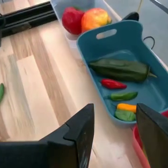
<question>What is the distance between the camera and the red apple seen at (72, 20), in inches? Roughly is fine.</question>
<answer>about 15 in</answer>
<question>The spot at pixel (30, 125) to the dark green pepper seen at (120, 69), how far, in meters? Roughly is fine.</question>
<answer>about 0.21 m</answer>
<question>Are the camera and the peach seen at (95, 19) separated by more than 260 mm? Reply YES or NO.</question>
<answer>YES</answer>
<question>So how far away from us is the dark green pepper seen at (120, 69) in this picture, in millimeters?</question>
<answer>about 309 mm</answer>
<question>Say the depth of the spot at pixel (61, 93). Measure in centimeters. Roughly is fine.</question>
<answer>about 33 cm</answer>
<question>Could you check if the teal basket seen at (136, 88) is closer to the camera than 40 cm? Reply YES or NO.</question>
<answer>YES</answer>
